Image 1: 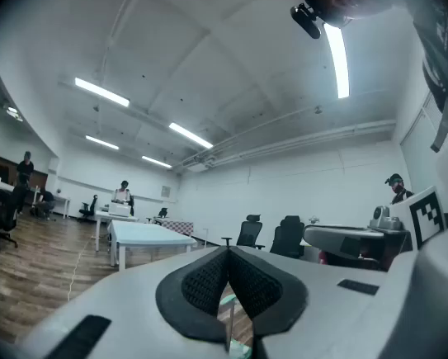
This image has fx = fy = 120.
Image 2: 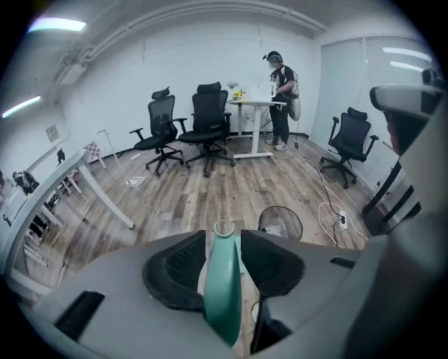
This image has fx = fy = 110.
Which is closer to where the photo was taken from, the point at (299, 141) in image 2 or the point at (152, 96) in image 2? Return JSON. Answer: {"estimate": "point at (152, 96) in image 2"}
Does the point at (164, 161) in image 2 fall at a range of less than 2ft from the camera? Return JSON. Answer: {"estimate": false}
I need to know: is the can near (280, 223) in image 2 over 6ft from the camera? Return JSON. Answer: {"estimate": false}
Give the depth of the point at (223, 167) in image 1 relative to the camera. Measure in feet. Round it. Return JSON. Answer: {"estimate_ft": 16}
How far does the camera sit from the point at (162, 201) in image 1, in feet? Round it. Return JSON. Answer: {"estimate_ft": 19}
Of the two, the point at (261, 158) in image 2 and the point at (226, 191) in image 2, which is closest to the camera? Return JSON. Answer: {"estimate": "point at (226, 191) in image 2"}
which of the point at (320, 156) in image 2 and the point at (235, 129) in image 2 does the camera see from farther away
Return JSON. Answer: {"estimate": "point at (235, 129) in image 2"}
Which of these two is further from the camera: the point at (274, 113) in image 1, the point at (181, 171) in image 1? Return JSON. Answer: {"estimate": "point at (181, 171) in image 1"}
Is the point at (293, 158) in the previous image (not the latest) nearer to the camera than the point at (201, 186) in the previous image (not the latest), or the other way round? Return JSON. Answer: {"estimate": "point at (293, 158) in the previous image (not the latest)"}
